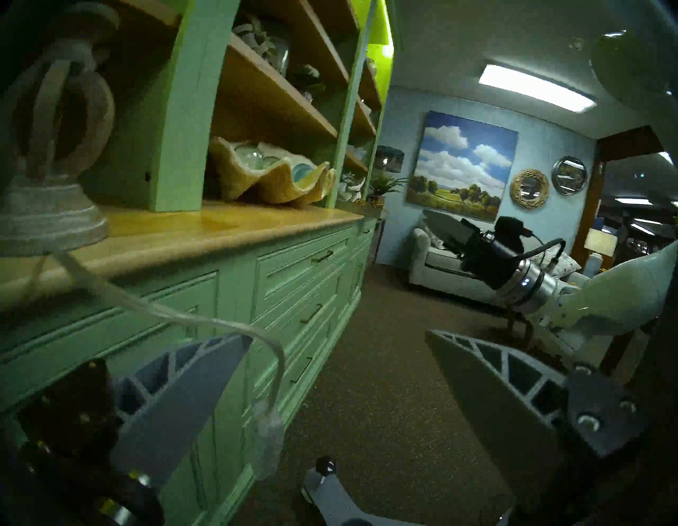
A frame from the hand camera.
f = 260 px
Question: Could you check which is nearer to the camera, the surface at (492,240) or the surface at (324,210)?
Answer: Of the surface at (492,240) and the surface at (324,210), the camera is closer to the surface at (492,240).

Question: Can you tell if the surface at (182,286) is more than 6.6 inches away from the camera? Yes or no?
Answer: Yes

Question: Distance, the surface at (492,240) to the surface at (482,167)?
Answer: The surface at (492,240) and the surface at (482,167) sit about 130.7 inches from each other.

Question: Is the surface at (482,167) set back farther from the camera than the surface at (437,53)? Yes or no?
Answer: Yes

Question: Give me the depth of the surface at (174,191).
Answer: Along the camera's viewing axis, the surface at (174,191) is 15.7 inches out.

